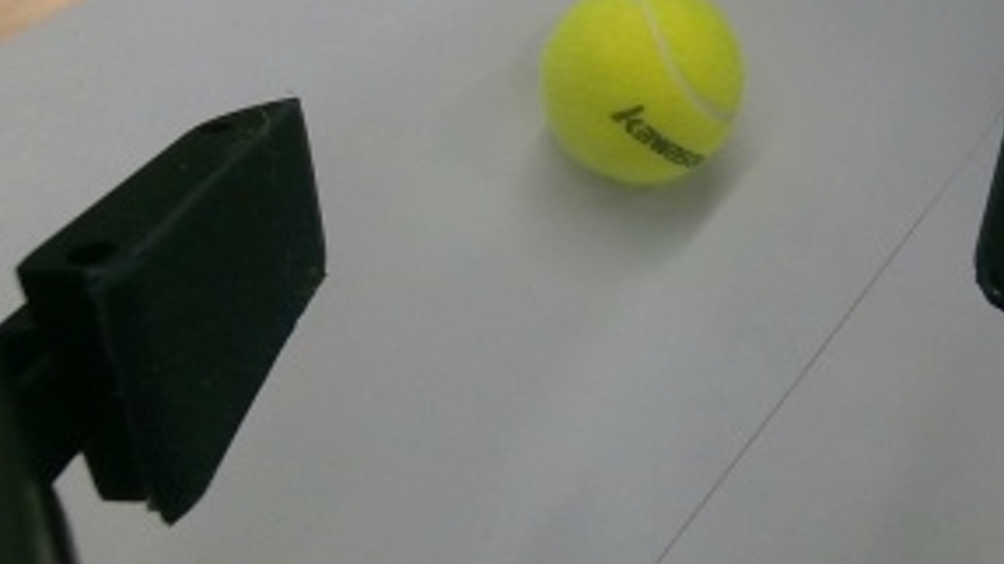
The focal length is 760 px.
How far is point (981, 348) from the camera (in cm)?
24.7
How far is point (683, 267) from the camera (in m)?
0.254
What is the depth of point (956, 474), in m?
0.224
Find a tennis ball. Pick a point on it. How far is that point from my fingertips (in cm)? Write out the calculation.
Where the fingertips would meet: at (635, 170), depth ≈ 10.8 cm
Tennis ball: at (641, 64), depth ≈ 22.2 cm
Forward = object depth - fingertip depth = 22.2 - 10.8 = 11.4 cm
Right of the fingertips ≈ 0.7 cm
Down from the fingertips ≈ -3.6 cm
Straight-line distance = √(forward² + right² + down²) = √(11.4² + 0.7² + (-3.6)²) = 12.0 cm
